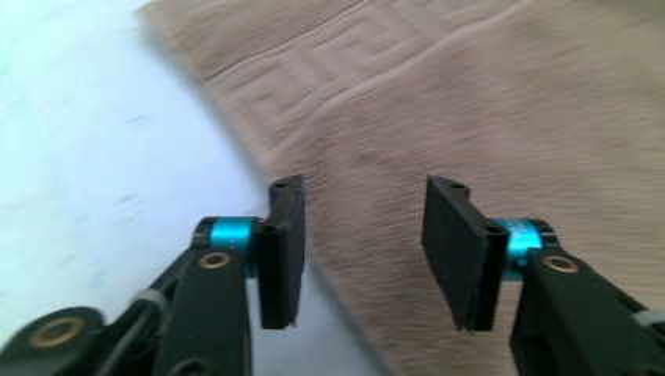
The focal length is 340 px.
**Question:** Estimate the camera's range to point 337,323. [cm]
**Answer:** 10cm

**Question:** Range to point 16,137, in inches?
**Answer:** 5in

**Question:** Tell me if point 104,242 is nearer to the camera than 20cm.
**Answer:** yes

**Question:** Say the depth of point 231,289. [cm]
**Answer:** 6cm

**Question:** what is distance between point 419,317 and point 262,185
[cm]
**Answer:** 7cm

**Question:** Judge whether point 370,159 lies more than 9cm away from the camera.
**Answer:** yes

